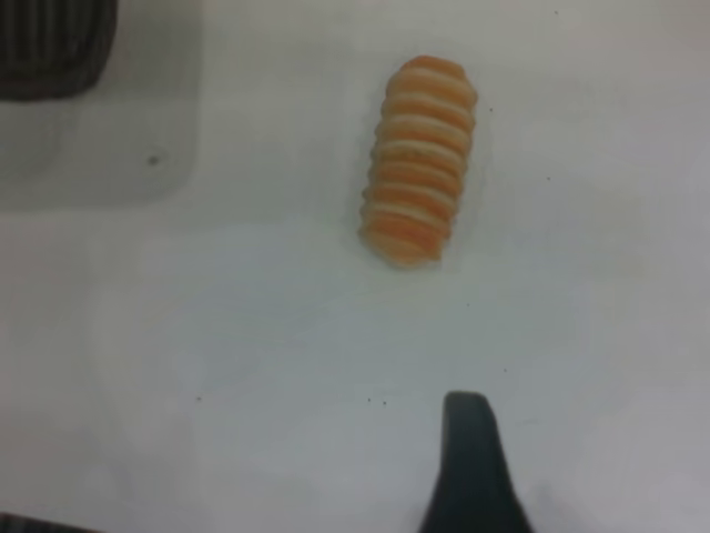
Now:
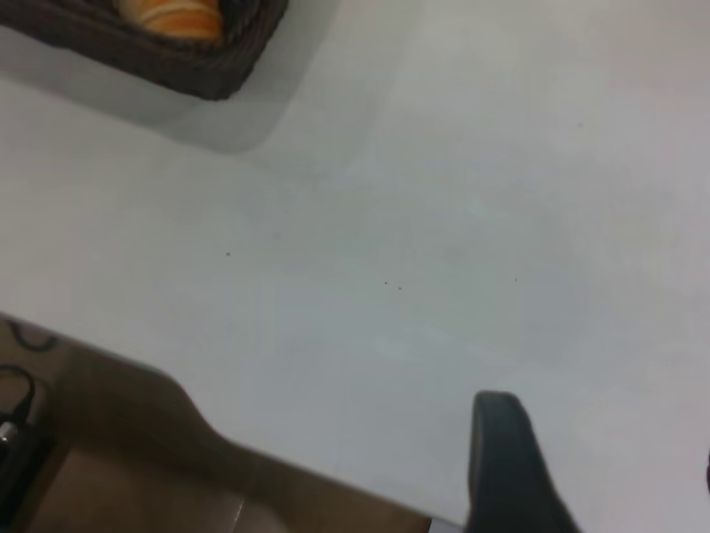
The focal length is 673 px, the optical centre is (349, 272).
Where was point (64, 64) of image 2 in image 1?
out of view
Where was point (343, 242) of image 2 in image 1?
[317, 361]
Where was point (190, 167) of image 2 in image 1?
[145, 307]
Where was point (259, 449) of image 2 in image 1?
out of view
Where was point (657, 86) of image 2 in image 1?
[623, 117]
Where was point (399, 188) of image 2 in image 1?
[367, 288]
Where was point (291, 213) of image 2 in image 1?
[258, 339]
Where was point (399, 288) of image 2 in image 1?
[384, 401]
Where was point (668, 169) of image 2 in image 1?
[648, 212]
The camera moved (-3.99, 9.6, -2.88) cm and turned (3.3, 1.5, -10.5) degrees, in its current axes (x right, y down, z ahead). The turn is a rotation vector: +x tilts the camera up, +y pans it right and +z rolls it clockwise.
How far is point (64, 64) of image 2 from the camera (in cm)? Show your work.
Same point in image 1: out of view, so can't triangulate
Depth by eye ≈ 49.8 cm
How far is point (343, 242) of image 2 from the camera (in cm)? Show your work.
Same point in image 1: (317, 361)
Lens distortion: small
With the camera's turn undone = (317, 361) rotated by (-3.3, -1.5, 10.5) degrees = (280, 392)
Disparity in y = 392 - 242 = 150 px
Pixels from centre = 392 - 272 = 120 px
Depth = (focal length · move down - pixels from centre · move ahead) / disparity = (673 · 9.6 - 120 · (-2.88)) / 150 = (6460.8 - (-345.6)) / 150 = 6806.4 / 150 = 45.4 cm
